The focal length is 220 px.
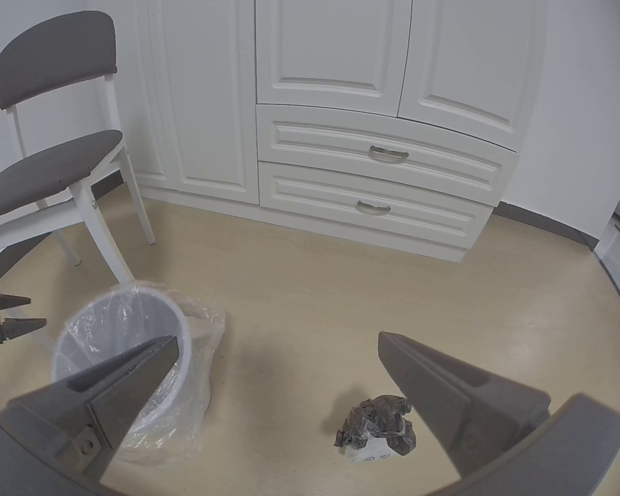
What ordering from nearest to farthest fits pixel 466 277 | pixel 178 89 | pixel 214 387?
pixel 214 387, pixel 178 89, pixel 466 277

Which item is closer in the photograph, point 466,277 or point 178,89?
point 178,89

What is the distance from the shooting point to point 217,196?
814mm

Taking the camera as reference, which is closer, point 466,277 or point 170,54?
point 170,54

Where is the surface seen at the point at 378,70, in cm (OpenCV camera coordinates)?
(18.9, -43.8, 44.7)

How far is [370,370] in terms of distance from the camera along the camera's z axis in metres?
0.48

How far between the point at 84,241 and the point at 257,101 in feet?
3.00

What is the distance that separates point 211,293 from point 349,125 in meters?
0.61

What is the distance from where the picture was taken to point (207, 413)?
35.9 centimetres

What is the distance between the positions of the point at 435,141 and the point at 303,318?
59.4cm

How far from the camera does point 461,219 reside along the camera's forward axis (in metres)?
0.66

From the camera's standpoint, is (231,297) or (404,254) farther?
(404,254)

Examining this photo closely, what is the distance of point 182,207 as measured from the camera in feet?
2.92

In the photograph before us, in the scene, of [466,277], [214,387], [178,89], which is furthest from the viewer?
[466,277]

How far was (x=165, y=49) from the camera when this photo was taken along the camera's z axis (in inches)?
17.34

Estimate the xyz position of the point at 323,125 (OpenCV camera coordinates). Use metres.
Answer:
(0.047, -0.338, 0.562)

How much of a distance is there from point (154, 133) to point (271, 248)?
0.66 meters

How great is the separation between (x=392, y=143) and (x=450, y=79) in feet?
0.77

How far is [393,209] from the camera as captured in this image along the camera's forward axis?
694mm

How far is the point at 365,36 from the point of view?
1.292ft

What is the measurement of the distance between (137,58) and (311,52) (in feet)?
2.10

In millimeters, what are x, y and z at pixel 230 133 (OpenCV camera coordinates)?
(-250, -372, 624)

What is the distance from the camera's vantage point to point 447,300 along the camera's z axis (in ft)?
2.15
